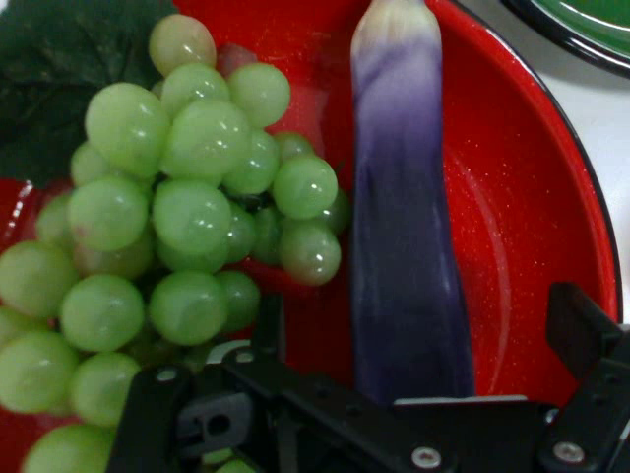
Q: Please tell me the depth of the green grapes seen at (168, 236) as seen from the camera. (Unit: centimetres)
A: 15.1 centimetres
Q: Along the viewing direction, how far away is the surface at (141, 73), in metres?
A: 0.201 metres
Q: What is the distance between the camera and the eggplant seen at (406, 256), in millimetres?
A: 186 millimetres
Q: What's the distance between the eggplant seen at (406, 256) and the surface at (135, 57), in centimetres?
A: 11.0 centimetres
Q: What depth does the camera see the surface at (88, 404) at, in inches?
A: 5.7 inches
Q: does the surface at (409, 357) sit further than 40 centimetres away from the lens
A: no
